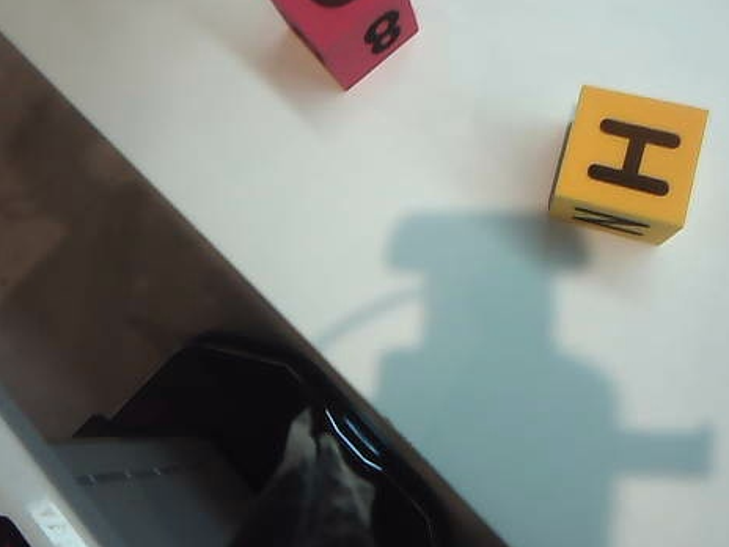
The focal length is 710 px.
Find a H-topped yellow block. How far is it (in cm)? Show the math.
Position in the image: (630, 150)
Endpoints: (612, 231), (642, 97)
Span in the image = sqrt((642 - 612)^2 + (231 - 97)^2) = 137 px
Real span: about 5.8 cm
Distance from the camera = focal length * real span / span in the image = 710 * 5.8 / 137 = 30.1 cm
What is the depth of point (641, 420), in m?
0.31
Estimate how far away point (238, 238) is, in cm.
35.1
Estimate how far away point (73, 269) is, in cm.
119.8
